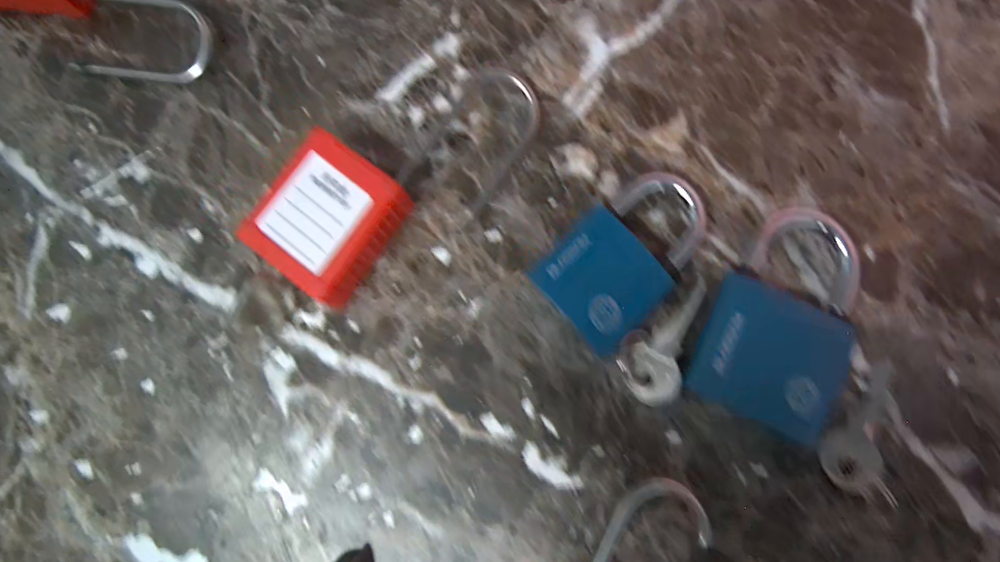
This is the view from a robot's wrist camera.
(1) To slide the steel shackle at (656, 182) away from the centre of the photo, which side of it should you push on, left or right?
Solution: left
(2) Scanning the photo bottom row first and moving up, which gets encountered earlier, the blue padlock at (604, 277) or the steel shackle?
Solution: the blue padlock
